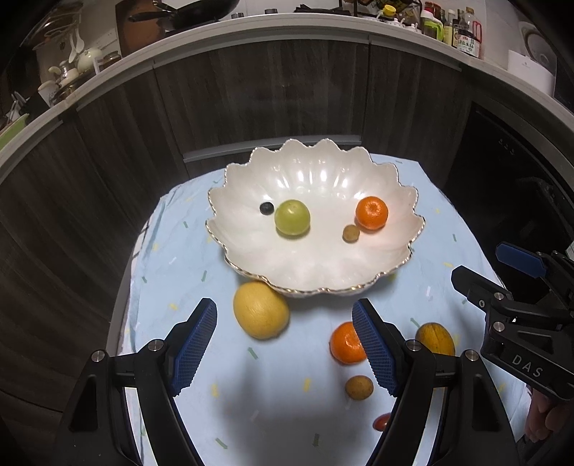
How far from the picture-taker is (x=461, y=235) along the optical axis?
281mm

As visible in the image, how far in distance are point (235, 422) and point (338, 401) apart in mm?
107

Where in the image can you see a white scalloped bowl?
(377,272)

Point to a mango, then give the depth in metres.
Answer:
[435,338], 0.179 metres

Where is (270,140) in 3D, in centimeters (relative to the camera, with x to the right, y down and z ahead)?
(-4.4, -31.4, 61.8)

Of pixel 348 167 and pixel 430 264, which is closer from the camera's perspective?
pixel 430 264

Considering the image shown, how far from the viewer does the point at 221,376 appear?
0.649 feet

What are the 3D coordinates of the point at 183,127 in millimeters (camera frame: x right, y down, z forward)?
(-303, -351, 545)

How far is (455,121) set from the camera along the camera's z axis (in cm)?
52.2

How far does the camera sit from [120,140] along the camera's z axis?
52.2 cm

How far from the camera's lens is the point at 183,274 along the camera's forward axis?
0.919 ft

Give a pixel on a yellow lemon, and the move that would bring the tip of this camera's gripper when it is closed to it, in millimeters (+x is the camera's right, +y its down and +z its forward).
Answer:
(260, 310), offset (-23, 27, 68)

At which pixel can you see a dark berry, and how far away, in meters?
[266,208], 0.329 meters

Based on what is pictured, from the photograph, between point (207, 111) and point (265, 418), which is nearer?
point (265, 418)

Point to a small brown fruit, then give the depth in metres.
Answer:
(351, 233), 0.284 metres

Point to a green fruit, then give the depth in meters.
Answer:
(291, 218), 0.279 meters

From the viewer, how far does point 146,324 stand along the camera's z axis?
0.231 metres

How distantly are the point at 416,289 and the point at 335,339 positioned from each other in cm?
13.6

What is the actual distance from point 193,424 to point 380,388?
20.1 cm

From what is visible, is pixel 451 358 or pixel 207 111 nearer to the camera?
pixel 451 358

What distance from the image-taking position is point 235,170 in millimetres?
324

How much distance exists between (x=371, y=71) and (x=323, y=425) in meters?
0.746

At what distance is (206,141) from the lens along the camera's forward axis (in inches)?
23.58
